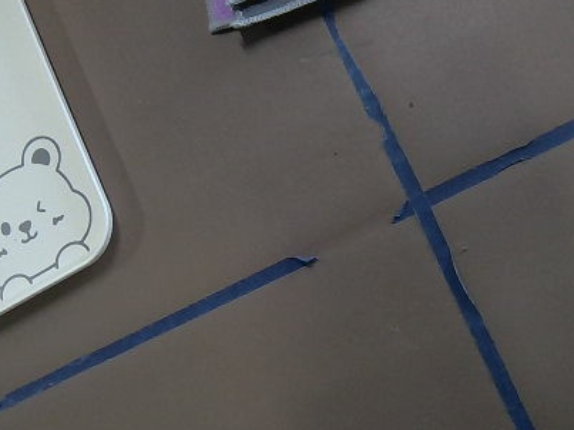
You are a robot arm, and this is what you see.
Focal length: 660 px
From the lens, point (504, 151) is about 15.5 inches away.
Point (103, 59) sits 18.9 inches from the camera.
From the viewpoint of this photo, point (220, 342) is 17.2 inches away.
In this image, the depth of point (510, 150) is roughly 15.5 inches.
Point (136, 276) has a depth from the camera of 18.0 inches.
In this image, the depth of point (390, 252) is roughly 16.1 inches.
